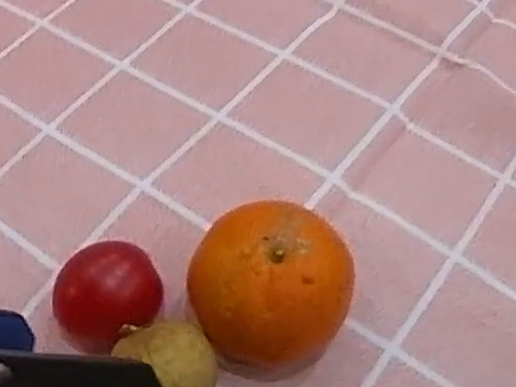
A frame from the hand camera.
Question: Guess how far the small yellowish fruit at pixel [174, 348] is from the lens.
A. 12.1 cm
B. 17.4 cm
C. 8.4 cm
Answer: B

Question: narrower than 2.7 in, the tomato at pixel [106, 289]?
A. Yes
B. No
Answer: A

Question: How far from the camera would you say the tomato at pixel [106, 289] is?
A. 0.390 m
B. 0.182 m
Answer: B

